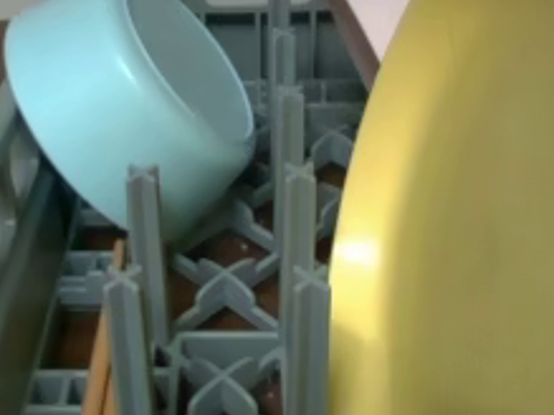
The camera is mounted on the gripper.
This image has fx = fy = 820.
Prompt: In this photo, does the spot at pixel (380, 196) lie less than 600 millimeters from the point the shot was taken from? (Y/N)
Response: Y.

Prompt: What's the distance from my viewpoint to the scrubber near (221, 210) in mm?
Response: Not found.

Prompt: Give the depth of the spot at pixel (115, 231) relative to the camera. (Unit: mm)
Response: 379 millimeters.

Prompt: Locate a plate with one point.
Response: (535, 229)

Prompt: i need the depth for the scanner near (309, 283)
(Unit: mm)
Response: Not in frame.

